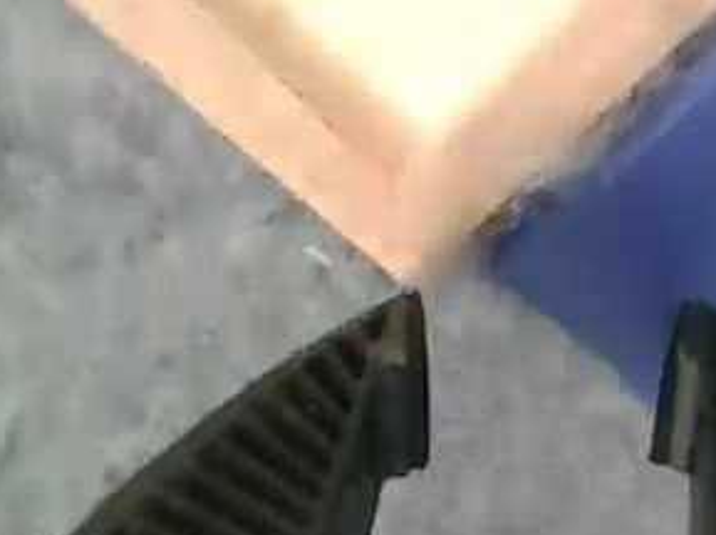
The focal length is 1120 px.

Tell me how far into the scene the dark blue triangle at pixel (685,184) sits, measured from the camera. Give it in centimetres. 11.6 centimetres.
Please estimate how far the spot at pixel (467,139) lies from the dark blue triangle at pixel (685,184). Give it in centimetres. 2.4 centimetres.
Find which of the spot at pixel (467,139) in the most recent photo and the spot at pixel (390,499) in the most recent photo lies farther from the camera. The spot at pixel (390,499) in the most recent photo.
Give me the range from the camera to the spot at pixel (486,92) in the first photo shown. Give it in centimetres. 11.9 centimetres.
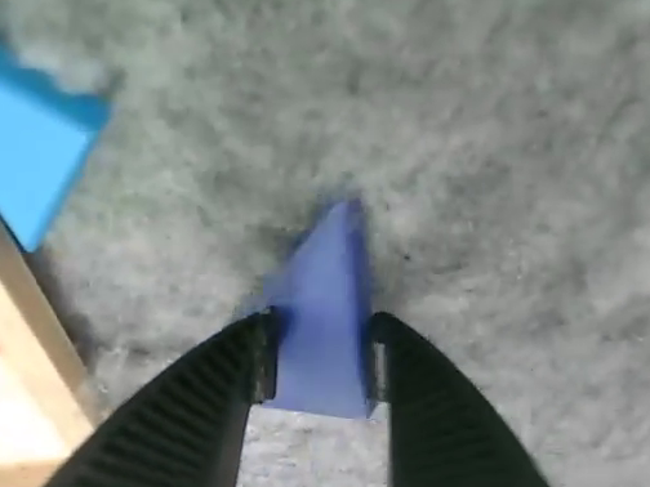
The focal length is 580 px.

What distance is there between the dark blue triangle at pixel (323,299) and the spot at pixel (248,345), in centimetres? 1.7 centimetres.
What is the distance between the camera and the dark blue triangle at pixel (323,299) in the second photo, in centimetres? 11.1 centimetres.
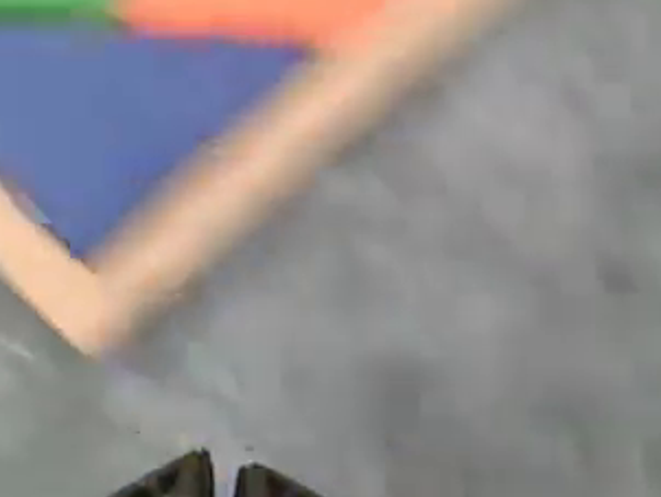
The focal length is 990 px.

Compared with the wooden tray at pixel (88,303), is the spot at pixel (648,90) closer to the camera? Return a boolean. False
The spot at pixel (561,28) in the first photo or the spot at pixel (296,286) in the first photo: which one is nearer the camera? The spot at pixel (561,28) in the first photo.
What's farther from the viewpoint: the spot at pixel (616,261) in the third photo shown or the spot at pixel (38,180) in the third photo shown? The spot at pixel (616,261) in the third photo shown.
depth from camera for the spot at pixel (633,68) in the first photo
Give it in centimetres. 11.1 centimetres.
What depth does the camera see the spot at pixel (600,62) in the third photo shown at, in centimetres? 16.7 centimetres.
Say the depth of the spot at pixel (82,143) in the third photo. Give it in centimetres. 14.3 centimetres.
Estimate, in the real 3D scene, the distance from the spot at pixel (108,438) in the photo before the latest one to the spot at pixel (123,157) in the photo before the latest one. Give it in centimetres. 4.4 centimetres.
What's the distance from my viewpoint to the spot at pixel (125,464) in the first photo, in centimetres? 15.3 centimetres.
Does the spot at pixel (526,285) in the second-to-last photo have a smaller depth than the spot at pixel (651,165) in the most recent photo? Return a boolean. True
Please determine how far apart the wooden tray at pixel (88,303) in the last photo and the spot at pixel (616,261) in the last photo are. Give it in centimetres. 8.7 centimetres.
